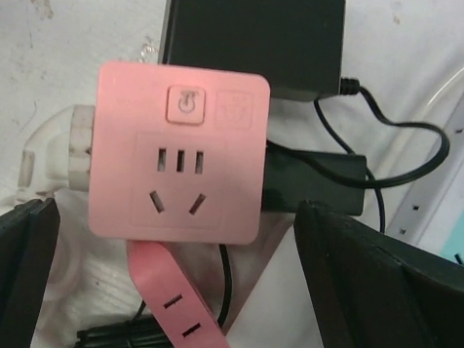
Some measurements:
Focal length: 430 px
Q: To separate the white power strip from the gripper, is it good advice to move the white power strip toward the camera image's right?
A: yes
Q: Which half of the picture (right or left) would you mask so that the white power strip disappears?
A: right
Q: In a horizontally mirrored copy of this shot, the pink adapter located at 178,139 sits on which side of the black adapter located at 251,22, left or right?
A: right
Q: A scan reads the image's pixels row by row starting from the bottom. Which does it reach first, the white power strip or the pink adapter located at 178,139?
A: the white power strip
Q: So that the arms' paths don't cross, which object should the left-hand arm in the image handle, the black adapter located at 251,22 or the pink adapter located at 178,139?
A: the pink adapter
